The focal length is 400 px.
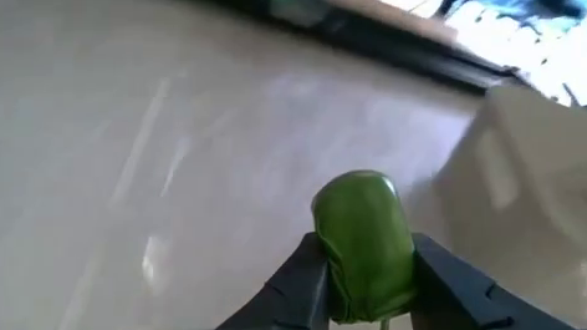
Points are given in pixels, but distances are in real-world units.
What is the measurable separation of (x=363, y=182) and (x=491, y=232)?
0.536ft

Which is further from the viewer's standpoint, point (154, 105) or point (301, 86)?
point (301, 86)

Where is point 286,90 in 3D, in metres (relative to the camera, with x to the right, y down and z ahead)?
(-0.004, -0.058, 0.318)

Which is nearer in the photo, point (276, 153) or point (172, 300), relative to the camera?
point (172, 300)

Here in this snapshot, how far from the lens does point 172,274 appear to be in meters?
0.19

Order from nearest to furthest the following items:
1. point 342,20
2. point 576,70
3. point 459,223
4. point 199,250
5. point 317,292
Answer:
point 317,292 → point 199,250 → point 459,223 → point 342,20 → point 576,70

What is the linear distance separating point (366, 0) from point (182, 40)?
237mm

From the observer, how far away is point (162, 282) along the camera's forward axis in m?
0.19

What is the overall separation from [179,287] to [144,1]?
24.5cm

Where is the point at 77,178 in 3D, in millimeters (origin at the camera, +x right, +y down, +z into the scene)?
(-107, 7, 214)

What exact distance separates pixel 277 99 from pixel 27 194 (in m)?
0.17

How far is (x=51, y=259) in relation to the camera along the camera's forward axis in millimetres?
184

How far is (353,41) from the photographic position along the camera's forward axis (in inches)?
15.27

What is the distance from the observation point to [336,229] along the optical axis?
0.310ft

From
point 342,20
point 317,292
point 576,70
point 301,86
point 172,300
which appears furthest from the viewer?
point 576,70

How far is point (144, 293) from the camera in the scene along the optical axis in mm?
185

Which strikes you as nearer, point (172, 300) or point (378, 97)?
point (172, 300)

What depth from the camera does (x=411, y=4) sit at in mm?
519

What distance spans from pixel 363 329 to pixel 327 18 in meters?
0.29

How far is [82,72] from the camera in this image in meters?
0.27

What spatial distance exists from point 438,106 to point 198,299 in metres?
0.29

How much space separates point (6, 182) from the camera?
0.20m

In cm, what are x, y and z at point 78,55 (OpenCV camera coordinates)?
(-13.5, -6.9, 27.4)
